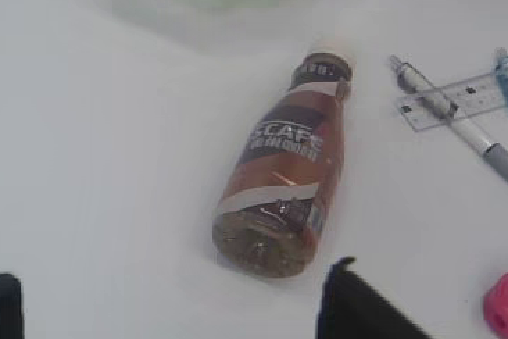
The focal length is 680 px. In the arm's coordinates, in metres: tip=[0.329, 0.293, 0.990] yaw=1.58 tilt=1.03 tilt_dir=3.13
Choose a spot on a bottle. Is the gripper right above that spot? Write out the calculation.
Bottle: at (275, 202)
Where the gripper would land: below the image
Offset right in the image ≈ 0.065 m
Offset up in the image ≈ 0.144 m
Image right, in the arm's axes = (cos(yaw), sin(yaw)) = (cos(1.58), sin(1.58)) = (-0.009, 1.000)
Image up, in the arm's axes = (-sin(yaw), cos(yaw)) = (-1.000, -0.009)
Move = offset right × image right + offset up × image up = 0.065 × (-0.009, 1.000) + 0.144 × (-1.000, -0.009) = (-0.145, 0.064) m
New position = tip + move = (0.329, 0.293) + (-0.145, 0.064) = (0.184, 0.357) m
Distance to move = √((-0.145)² + 0.064²) = 0.158 m
Lined up (within 0.02 m)? 0.158 ≥ 0.02, so no
